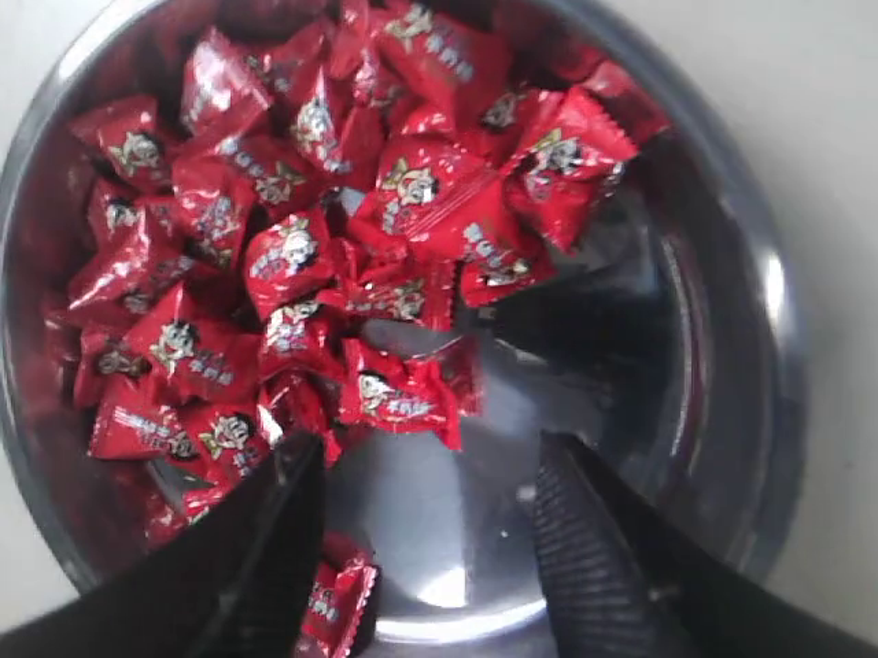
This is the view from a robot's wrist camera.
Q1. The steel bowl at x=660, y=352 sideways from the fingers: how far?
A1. Probably 2.5 inches to the right.

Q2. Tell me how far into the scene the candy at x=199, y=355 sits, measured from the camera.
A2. The candy at x=199, y=355 sits about 7.8 inches away.

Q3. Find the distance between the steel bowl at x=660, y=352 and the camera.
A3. It's roughly 7.5 inches from the lens.

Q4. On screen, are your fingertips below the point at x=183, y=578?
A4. No.

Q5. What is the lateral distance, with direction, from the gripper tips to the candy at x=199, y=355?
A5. 2.7 inches to the left, approximately.

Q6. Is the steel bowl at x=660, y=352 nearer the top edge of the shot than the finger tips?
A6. Yes.

